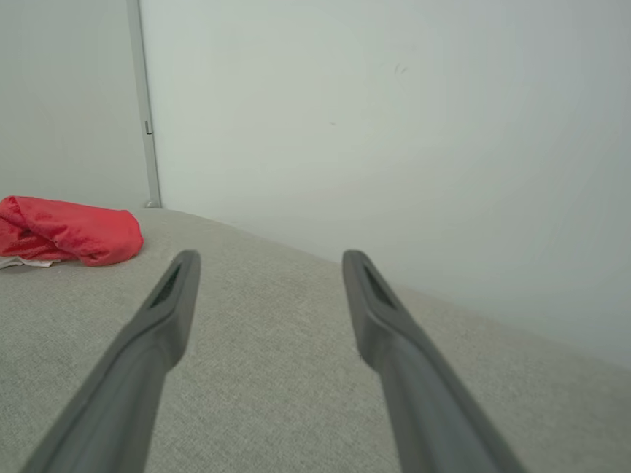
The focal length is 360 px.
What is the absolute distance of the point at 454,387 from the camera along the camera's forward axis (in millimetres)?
68

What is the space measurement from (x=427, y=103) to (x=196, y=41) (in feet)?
1.736

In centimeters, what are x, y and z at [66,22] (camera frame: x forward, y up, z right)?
(67.2, 45.5, -52.2)

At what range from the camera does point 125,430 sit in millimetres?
59

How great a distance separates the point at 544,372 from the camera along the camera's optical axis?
1.086 feet

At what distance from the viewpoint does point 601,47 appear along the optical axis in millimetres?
445

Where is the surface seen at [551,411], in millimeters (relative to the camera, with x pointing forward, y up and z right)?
(285, -133, 178)

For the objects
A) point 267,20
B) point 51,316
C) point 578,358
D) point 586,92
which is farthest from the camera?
point 267,20

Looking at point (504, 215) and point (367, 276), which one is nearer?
point (367, 276)

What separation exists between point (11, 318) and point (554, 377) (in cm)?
50.5

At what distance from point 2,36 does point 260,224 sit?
629 mm

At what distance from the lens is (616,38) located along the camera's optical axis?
0.436 m

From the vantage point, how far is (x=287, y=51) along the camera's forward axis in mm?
656

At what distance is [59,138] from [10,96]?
0.399 feet

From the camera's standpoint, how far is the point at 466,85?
1.734 feet

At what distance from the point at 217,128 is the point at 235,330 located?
0.603 meters

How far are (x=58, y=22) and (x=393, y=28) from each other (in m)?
0.669

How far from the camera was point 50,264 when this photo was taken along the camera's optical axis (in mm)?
395

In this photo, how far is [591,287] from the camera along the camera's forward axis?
0.517 metres

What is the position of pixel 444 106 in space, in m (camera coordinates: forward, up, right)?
(0.550, 0.192, 0.189)

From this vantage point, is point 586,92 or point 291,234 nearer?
point 586,92

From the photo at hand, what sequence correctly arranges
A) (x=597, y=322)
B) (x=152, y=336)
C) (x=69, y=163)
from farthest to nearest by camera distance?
(x=69, y=163), (x=597, y=322), (x=152, y=336)

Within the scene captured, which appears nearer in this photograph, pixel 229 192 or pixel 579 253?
pixel 579 253
